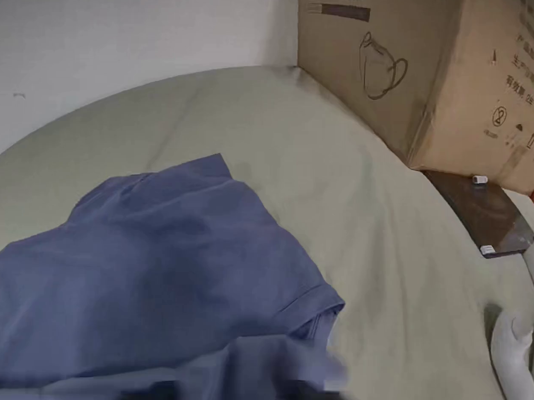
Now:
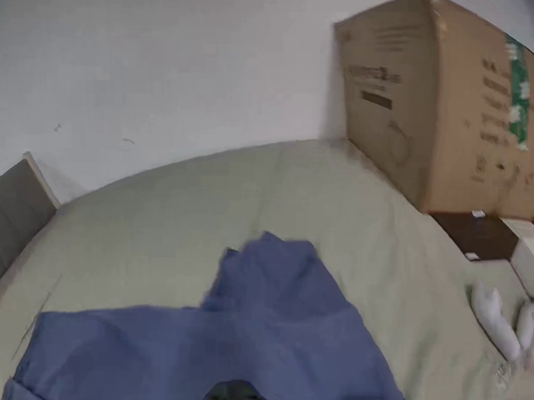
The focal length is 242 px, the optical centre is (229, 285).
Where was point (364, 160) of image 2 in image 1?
[321, 89]
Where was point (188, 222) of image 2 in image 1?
[53, 198]
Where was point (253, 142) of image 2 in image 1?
[171, 73]
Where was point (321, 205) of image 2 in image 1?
[250, 149]
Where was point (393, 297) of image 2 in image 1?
[376, 345]
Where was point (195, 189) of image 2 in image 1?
[79, 143]
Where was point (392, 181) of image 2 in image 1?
[363, 118]
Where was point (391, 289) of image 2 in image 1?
[373, 326]
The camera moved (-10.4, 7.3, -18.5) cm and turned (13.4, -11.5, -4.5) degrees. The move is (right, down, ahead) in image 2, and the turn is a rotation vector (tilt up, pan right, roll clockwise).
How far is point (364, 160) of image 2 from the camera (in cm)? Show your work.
Same point in image 1: (321, 89)
Lens distortion: too large to triangulate
Depth by eye ≈ 63.7 cm
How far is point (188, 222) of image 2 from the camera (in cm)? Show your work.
Same point in image 1: (53, 198)
Lens distortion: too large to triangulate
Depth by eye ≈ 56.0 cm
